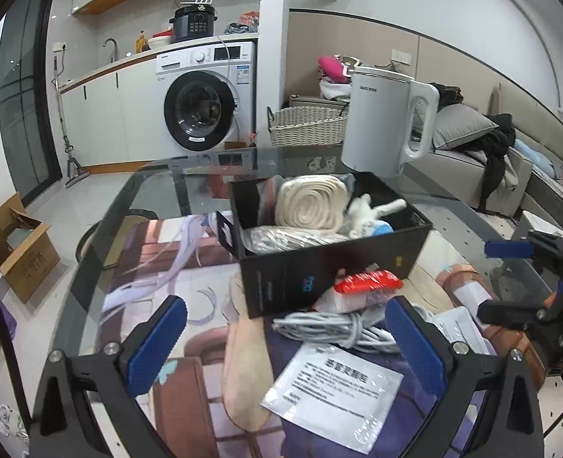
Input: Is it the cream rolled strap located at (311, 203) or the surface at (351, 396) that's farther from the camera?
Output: the cream rolled strap located at (311, 203)
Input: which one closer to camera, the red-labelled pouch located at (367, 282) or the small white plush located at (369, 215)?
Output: the red-labelled pouch
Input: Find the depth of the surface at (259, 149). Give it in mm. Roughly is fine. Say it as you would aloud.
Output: five hundred eighty-three millimetres
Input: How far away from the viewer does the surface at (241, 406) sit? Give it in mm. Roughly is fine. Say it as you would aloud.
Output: one hundred thirty-three millimetres
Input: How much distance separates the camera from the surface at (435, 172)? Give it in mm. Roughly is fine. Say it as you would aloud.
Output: one thousand ninety-eight millimetres
